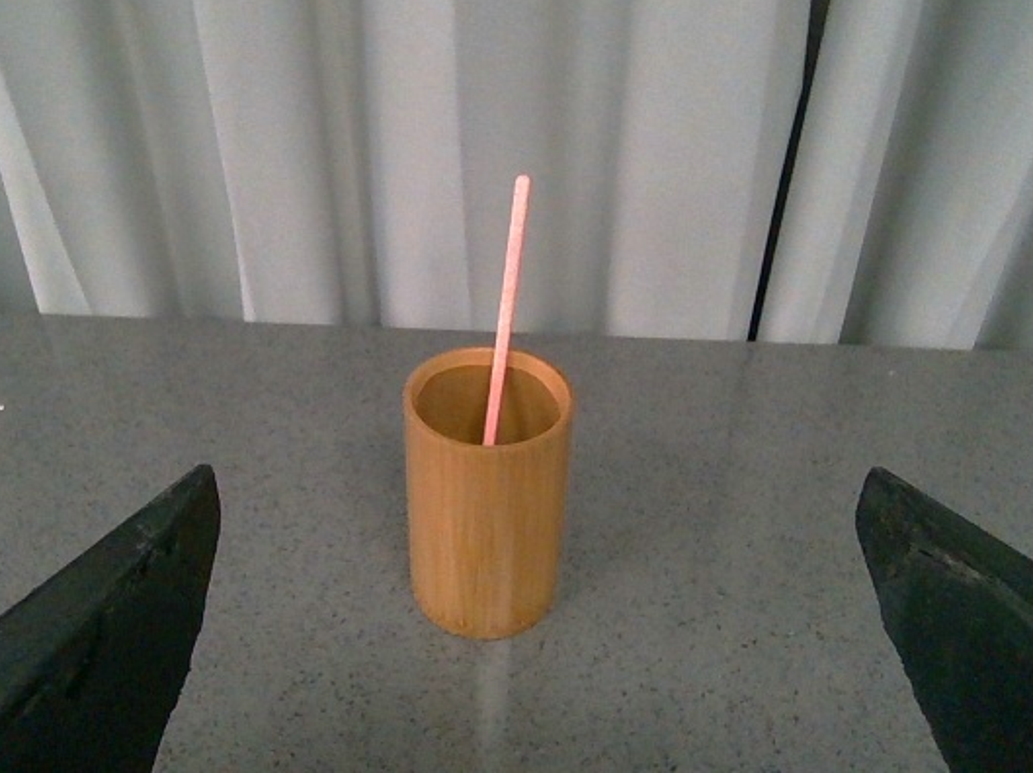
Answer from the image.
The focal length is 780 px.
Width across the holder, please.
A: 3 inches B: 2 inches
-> A
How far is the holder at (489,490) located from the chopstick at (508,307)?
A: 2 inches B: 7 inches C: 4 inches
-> C
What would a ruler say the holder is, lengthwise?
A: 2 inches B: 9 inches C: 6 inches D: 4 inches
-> C
